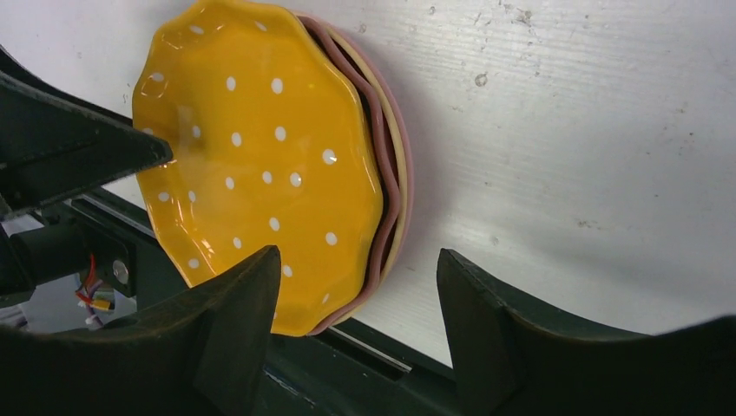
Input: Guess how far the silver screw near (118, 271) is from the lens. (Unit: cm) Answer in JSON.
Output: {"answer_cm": 42.9}
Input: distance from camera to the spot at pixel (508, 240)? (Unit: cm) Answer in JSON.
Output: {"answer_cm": 20.7}
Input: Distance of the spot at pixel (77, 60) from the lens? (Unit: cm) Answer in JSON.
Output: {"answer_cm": 38.9}
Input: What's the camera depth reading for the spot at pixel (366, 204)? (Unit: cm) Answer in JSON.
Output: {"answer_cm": 18.1}
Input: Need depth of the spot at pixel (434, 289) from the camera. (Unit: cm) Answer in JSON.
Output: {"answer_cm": 23.8}
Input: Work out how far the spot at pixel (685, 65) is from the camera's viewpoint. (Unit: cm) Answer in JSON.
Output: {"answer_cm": 15.4}
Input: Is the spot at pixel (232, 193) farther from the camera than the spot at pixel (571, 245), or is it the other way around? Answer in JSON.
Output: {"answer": "spot at pixel (232, 193)"}
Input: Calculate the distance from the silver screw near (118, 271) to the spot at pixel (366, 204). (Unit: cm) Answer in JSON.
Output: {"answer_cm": 38.5}
